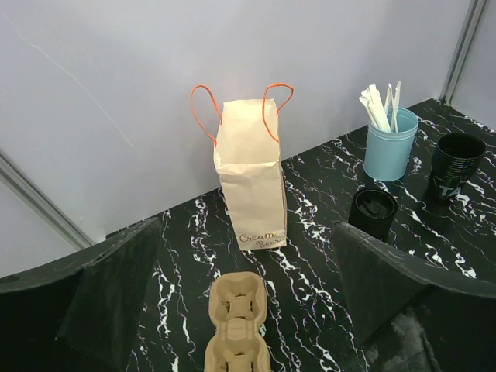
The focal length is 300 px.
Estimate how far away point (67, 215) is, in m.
0.733
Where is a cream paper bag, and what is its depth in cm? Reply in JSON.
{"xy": [252, 185], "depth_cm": 55.2}
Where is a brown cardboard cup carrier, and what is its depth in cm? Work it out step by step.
Location: (238, 325)
Opposite edges: (211, 321), (264, 321)
Apparent size = 264 − 211 = 53 px
Actual size ≈ 9.4 cm
Depth = focal length × actual size / apparent size = 300 × 9.4 / 53 = 53.2 cm
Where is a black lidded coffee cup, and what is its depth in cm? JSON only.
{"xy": [372, 213], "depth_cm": 64.5}
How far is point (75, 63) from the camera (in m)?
0.538
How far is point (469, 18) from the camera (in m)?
0.820
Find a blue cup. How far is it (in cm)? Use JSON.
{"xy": [389, 143], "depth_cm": 69.9}
